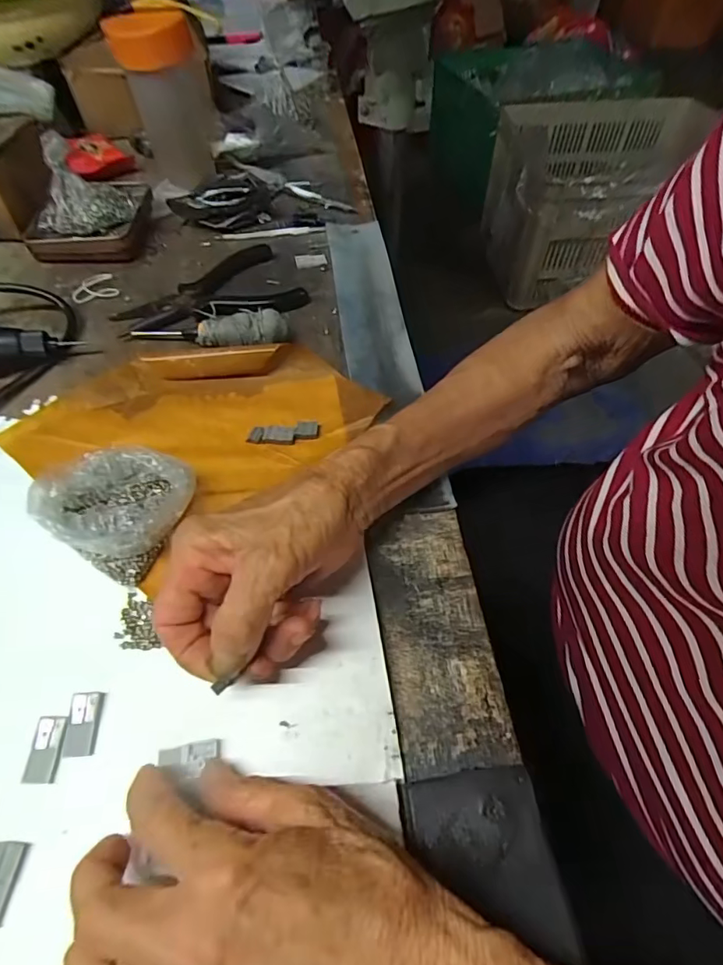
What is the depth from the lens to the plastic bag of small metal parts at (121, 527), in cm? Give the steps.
Opposite edges: (34, 480), (155, 561)
True size across the view ≈ 8.3 cm
Apparent size = √((155 − 34)² + (561 − 480)²) = 146 px
Focal length ≈ 510 px
Distance from the camera = focal length × true size / apparent size = 510 × 8.3 / 146 = 29.0 cm
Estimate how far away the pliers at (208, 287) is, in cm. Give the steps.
Opposite edges: (111, 318), (305, 290)
True size across the view ≈ 16.7 cm
Apparent size = √((305 − 111)² + (318 − 290)²) = 196 px
Distance from the camera = focal length × true size / apparent size = 510 × 16.7 / 196 = 43.5 cm
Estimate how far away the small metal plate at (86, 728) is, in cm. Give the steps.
Opposite edges: (90, 692), (76, 757)
True size across the view ≈ 3.2 cm
Apparent size = √((90 − 76)² + (757 − 692)²) = 66 px
Distance from the camera = focal length × true size / apparent size = 510 × 3.2 / 66 = 24.7 cm
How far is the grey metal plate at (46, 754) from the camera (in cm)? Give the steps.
Opposite edges: (56, 716), (36, 784)
True size across the view ≈ 3.3 cm
Apparent size = √((56 − 36)² + (784 − 716)²) = 71 px
Distance from the camera = focal length × true size / apparent size = 510 × 3.3 / 71 = 23.7 cm
